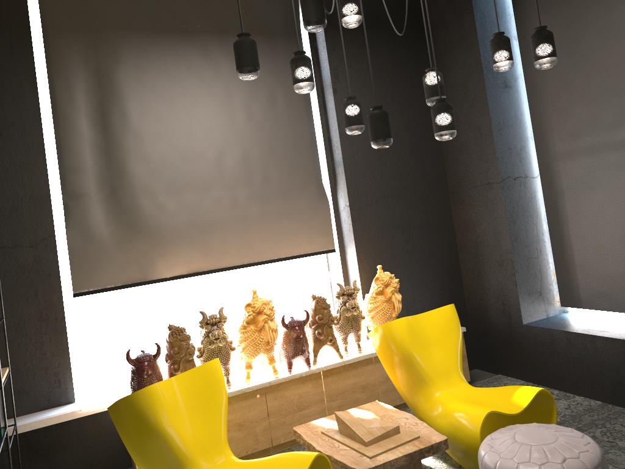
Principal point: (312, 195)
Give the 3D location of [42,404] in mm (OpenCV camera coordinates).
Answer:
(-1891, 1464, 3780)

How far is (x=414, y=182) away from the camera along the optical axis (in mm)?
5046

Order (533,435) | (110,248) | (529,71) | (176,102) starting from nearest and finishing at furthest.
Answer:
(533,435)
(110,248)
(176,102)
(529,71)

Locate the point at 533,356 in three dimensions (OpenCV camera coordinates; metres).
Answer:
(1.83, 1.34, 4.47)

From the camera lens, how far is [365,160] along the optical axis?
485 cm

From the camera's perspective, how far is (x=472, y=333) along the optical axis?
5114mm

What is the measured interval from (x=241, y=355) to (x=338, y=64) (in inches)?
103

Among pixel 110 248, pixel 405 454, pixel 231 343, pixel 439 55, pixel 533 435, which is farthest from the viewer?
pixel 439 55

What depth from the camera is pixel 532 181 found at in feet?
15.6

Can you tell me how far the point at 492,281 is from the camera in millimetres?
4799

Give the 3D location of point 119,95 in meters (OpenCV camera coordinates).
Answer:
(-1.50, -0.77, 4.19)

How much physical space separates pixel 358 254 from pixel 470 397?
163cm

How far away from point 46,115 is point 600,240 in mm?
4485

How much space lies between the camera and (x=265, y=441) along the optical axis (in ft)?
12.5

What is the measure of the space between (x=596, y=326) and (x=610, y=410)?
634 millimetres

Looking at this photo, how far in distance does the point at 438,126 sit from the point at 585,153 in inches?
77.9

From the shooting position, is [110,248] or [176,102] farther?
[176,102]

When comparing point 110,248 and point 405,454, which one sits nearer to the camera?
point 405,454

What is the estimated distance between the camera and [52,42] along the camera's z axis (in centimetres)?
405

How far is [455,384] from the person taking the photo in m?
3.56

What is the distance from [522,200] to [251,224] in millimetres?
2348

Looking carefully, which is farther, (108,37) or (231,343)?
(108,37)

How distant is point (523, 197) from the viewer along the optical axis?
4679mm
